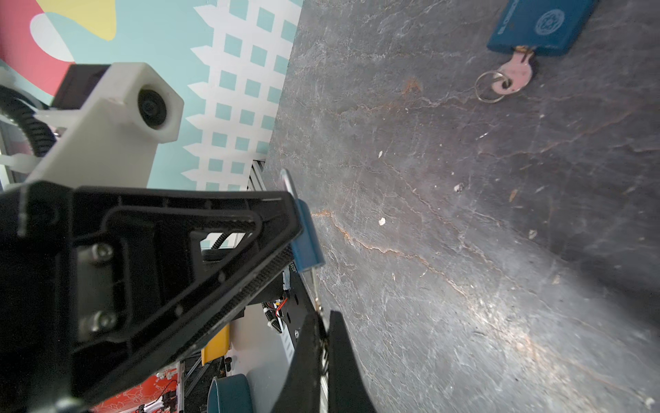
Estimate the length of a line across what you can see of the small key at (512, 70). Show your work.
Actual size: about 1.7 cm
Edges: (504, 63), (527, 83)
Size in pixels = sqrt((527 - 504)^2 + (83 - 63)^2) = 30 px
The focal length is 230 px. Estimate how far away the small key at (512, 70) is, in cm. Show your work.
Depth = focal length * actual size / size in pixels = 230 * 1.7 / 30 = 13.0 cm
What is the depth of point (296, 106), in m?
0.388
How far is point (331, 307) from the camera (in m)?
0.273
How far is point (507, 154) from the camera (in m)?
0.136
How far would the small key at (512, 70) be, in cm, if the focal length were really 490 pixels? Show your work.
Depth = focal length * actual size / size in pixels = 490 * 1.7 / 30 = 27.8 cm
